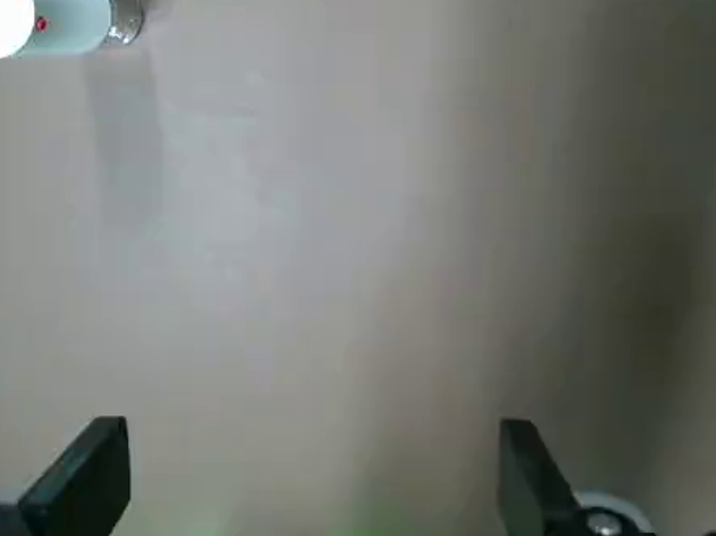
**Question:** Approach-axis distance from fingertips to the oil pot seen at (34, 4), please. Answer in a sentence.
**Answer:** Only counting the approach direction, the oil pot seen at (34, 4) is forward of the fingertip plane by 8.8 inches.

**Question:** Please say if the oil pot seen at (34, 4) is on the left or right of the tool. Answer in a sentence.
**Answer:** In the photo, the oil pot seen at (34, 4) is found to the left of the gripper.

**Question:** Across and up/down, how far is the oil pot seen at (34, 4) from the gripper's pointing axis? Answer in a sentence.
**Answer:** To line the gripper up with the oil pot seen at (34, 4) in its own frame, it should move 7.0 inches left and 5.9 inches up.

